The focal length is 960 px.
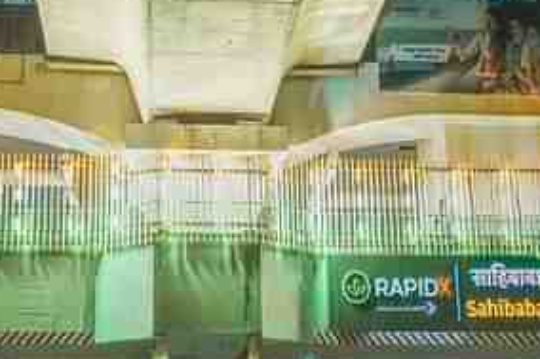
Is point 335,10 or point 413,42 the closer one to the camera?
point 335,10

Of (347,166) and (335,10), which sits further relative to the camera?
(347,166)

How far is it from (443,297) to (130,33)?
10.5m

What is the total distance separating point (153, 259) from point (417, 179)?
7454 mm

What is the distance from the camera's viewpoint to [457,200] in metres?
25.5

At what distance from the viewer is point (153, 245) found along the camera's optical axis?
22.9 metres

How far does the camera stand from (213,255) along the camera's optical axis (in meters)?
22.9

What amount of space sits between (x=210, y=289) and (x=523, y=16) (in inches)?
674

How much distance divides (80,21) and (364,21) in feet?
19.7

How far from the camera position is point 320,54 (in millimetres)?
23346

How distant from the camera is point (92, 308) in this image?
77.2 ft

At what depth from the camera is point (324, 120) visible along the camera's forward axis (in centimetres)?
2916

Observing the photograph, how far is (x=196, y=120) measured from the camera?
76.8 ft

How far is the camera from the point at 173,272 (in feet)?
74.6

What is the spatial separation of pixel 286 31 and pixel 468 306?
9.70 m

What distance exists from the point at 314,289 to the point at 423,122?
404 inches

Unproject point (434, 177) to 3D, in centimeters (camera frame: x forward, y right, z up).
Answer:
(2568, 435, 4)

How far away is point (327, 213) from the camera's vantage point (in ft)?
80.6

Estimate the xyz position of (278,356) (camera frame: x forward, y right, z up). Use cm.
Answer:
(2583, 23, -477)

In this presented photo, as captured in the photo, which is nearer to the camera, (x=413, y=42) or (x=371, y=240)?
(x=371, y=240)

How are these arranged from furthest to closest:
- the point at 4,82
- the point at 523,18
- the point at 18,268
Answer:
the point at 523,18, the point at 4,82, the point at 18,268

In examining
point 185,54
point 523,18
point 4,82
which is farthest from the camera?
point 523,18

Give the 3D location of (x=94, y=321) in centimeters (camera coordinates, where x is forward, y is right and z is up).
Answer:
(2343, -433, -351)
